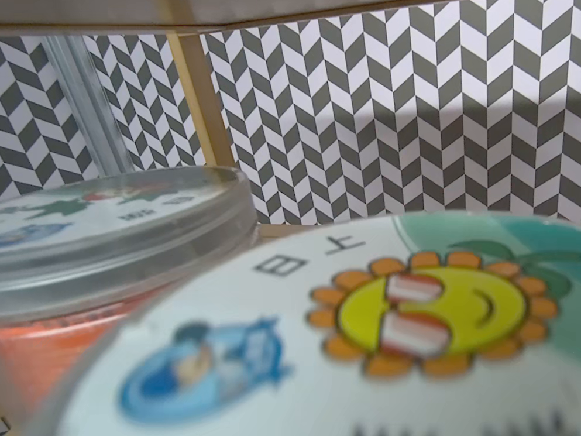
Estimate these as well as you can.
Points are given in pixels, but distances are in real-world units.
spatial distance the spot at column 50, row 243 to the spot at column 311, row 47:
388 mm
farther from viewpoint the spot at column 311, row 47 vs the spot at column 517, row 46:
the spot at column 311, row 47
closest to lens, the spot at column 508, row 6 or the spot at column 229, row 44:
the spot at column 508, row 6
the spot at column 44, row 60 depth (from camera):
618 mm
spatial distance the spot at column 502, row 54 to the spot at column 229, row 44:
310 mm
